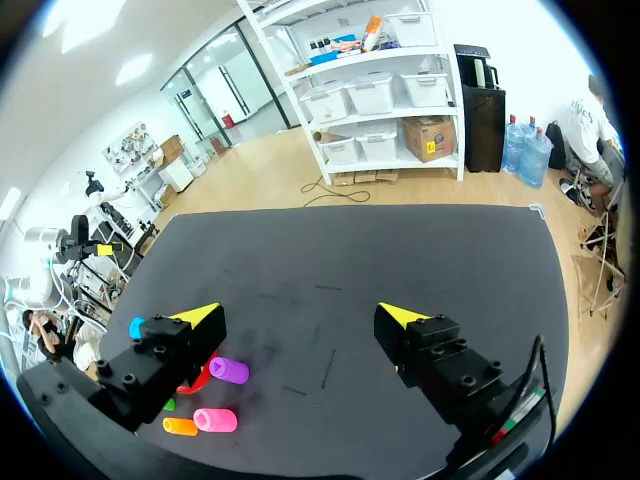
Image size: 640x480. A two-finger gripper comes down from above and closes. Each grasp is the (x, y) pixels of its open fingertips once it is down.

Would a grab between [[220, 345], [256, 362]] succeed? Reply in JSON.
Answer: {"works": false, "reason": "slips"}

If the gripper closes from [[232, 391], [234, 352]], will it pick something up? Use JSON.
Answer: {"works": true}

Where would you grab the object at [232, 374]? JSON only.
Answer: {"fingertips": [[228, 388], [235, 354]]}

